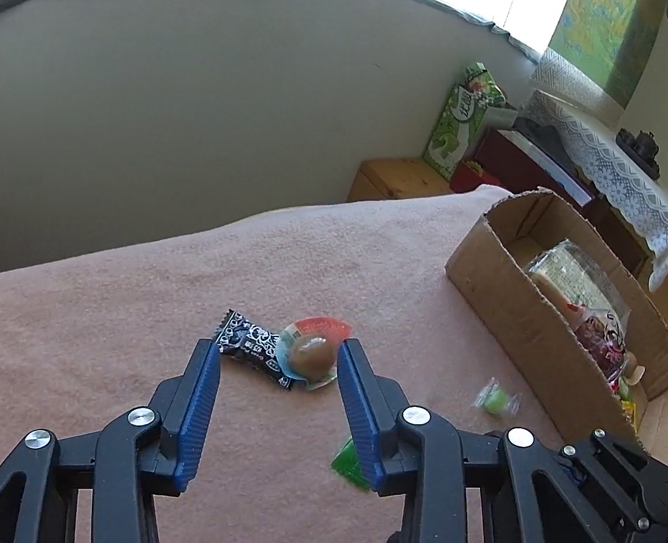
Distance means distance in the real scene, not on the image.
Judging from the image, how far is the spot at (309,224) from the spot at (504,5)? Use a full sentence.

The segment joining the spot at (309,224) and the spot at (504,5) has a length of 36.5 inches.

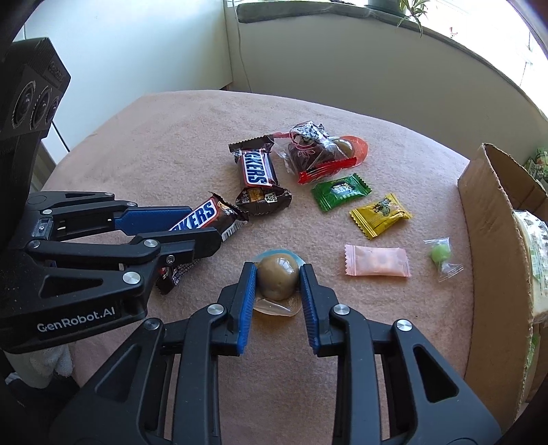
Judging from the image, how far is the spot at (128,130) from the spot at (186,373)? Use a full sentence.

The segment joining the spot at (128,130) and the spot at (186,373) has a length of 13.9 inches.

